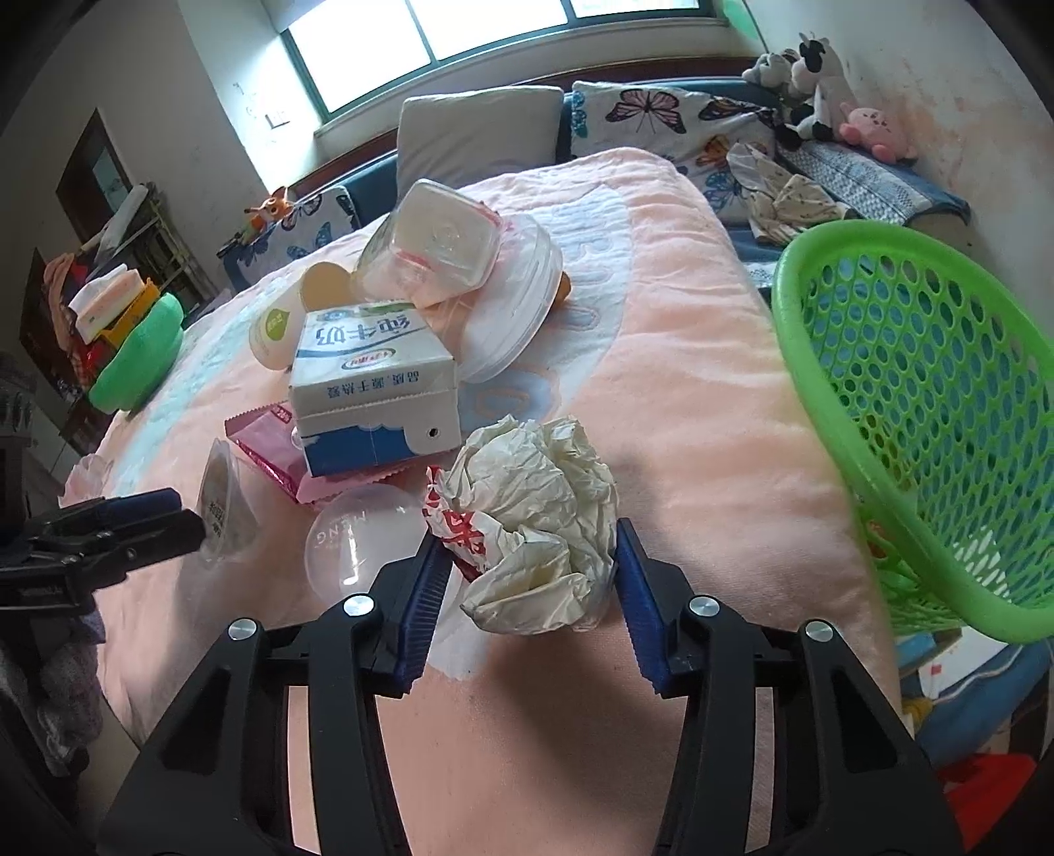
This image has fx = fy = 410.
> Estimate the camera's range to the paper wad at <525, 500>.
103 millimeters
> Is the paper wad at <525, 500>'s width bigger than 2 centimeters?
Yes
